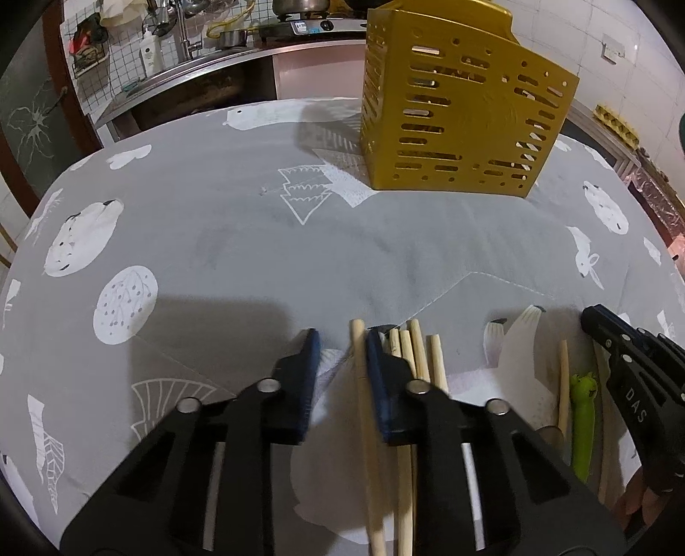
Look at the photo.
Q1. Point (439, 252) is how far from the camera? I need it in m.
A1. around 0.155 meters

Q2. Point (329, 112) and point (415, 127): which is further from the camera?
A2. point (329, 112)

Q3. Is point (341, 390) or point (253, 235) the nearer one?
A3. point (341, 390)

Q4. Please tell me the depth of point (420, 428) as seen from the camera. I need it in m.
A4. around 0.065 meters

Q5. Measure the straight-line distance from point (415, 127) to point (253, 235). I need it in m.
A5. around 0.124 meters

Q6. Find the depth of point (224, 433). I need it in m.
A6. around 0.064 meters

